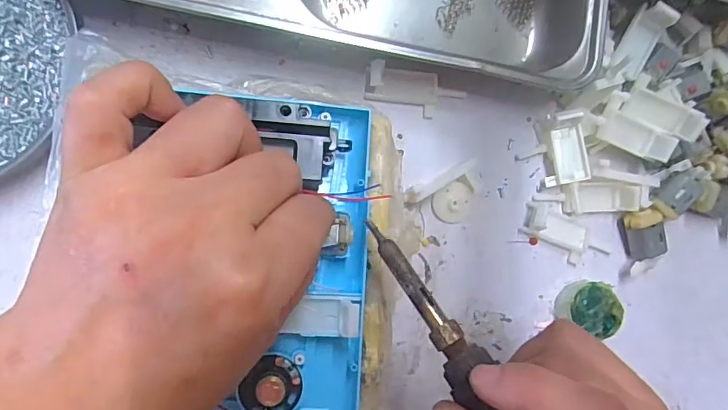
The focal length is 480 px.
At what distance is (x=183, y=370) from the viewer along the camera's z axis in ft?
0.451

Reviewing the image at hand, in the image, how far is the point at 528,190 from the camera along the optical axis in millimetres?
290

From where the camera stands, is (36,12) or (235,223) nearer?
(235,223)

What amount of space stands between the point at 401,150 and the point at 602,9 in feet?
0.425

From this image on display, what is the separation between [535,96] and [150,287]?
0.802 feet

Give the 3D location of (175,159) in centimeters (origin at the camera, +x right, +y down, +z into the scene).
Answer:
(-5.7, -1.4, 14.7)

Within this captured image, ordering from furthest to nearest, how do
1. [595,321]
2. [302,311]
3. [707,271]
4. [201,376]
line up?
[707,271] > [595,321] > [302,311] > [201,376]

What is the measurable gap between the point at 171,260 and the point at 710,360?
1.076ft

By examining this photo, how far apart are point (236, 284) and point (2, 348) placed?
0.248 feet

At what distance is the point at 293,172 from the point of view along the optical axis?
17.2 cm

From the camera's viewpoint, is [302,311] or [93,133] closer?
[93,133]

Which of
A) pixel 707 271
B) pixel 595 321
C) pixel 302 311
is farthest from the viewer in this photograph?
pixel 707 271

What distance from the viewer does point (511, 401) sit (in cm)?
16.0

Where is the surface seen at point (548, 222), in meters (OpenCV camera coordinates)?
(0.109, 0.010, 0.287)

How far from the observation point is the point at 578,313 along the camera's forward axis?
10.73 inches

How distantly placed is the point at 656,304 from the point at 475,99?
0.170m

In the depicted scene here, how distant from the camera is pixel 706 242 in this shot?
12.06 inches

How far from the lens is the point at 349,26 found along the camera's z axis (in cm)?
27.3

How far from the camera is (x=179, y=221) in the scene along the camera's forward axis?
0.442 ft

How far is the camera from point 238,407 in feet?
0.721

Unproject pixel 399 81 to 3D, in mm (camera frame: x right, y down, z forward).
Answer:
(20, -70, 276)

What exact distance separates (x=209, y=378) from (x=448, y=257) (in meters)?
0.167

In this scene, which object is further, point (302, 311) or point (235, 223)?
point (302, 311)
